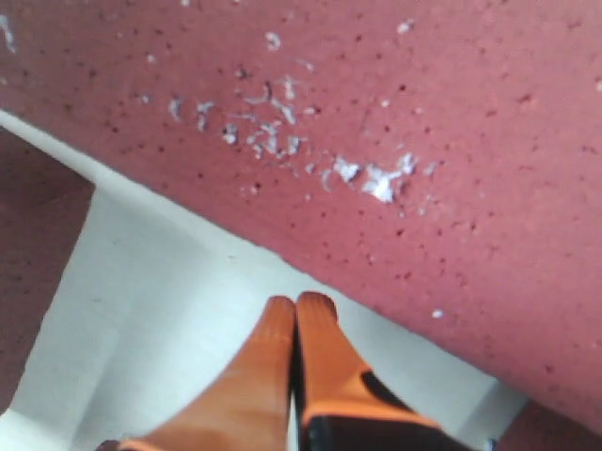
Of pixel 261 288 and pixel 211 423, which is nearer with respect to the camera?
pixel 211 423

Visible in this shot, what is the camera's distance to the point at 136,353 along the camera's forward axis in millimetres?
182

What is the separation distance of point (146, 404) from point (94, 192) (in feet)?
0.288

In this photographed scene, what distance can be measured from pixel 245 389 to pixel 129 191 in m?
0.111

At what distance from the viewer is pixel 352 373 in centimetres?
8.1

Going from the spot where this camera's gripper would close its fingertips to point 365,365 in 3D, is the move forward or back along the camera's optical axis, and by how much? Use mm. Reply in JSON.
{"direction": "back", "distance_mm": 36}

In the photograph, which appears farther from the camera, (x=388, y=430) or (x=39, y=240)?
(x=39, y=240)

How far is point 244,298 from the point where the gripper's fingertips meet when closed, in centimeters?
5.2

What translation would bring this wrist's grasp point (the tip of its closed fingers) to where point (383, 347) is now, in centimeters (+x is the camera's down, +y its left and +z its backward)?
(1.9, -3.0, -4.6)

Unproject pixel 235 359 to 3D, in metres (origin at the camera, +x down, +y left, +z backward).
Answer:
(0.028, 0.012, -0.085)

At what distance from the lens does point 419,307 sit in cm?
10.7

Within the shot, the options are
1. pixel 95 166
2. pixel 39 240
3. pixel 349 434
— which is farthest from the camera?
pixel 95 166

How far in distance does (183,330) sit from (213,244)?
37 millimetres

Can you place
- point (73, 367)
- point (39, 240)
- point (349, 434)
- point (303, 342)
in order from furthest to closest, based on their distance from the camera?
point (73, 367)
point (39, 240)
point (303, 342)
point (349, 434)

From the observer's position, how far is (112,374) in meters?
0.187

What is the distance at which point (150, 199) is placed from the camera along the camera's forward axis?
165 millimetres

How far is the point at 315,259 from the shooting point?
109mm

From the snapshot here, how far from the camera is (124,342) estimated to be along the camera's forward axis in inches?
7.17

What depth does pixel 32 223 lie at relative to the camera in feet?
0.445

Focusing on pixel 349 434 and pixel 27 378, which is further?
pixel 27 378

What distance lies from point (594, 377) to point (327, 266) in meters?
0.063

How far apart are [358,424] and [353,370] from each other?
0.055ft

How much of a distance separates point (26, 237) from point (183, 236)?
0.048 metres

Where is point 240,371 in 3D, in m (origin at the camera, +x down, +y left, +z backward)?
(0.029, 0.010, -0.080)

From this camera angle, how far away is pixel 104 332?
0.183 metres

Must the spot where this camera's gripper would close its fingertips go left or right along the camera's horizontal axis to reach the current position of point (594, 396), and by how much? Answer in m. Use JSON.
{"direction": "right", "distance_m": 0.066}

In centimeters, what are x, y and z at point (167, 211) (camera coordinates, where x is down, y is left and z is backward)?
(0.2, 4.7, -16.5)
